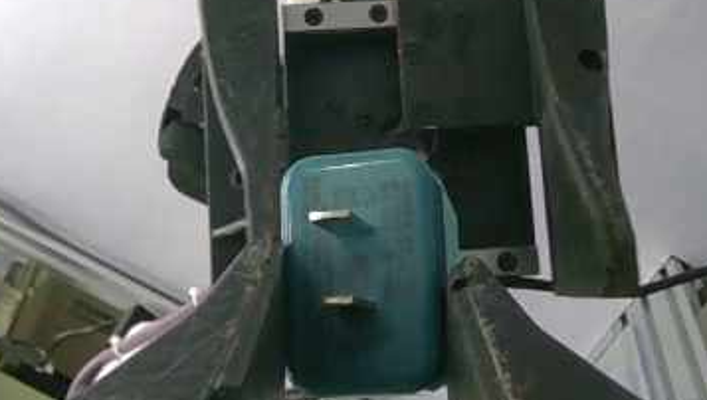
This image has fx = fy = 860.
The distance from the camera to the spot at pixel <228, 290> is 4.8 inches.
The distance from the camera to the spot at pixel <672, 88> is 26.6 inches.
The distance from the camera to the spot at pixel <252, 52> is 9.2 inches.
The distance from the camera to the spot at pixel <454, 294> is 4.8 inches.
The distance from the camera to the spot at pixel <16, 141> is 31.5 inches.
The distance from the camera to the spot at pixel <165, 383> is 3.5 inches.
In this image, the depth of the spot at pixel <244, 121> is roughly 8.5 inches.
